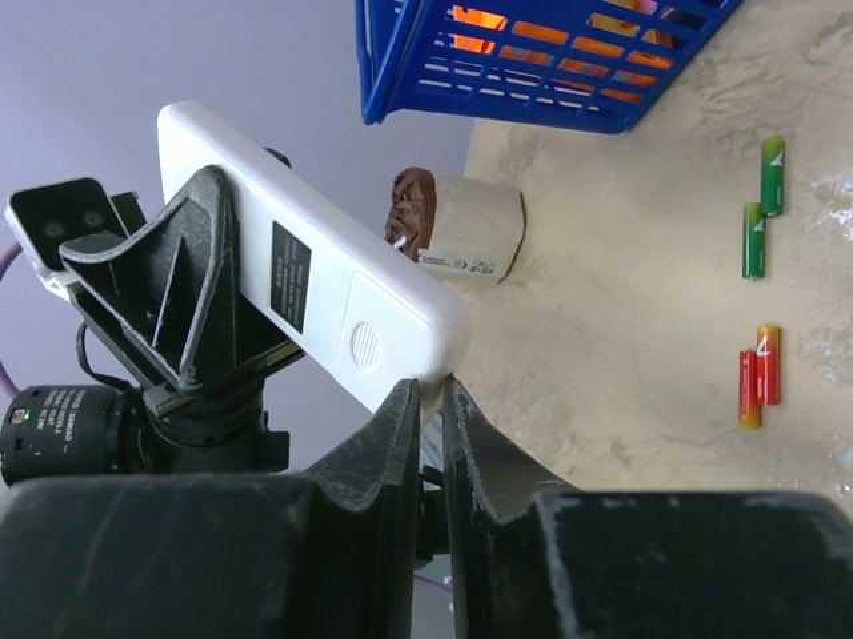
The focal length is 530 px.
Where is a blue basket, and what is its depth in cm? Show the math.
Location: (555, 65)
Edges: (360, 66), (683, 66)
Size in the image = 683 - 360 = 323 px
Actual size ≈ 22.5 cm
Depth = focal length × actual size / size in the image = 530 × 22.5 / 323 = 36.9 cm
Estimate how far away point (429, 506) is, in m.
0.511
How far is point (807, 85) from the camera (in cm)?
28.2
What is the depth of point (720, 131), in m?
0.331
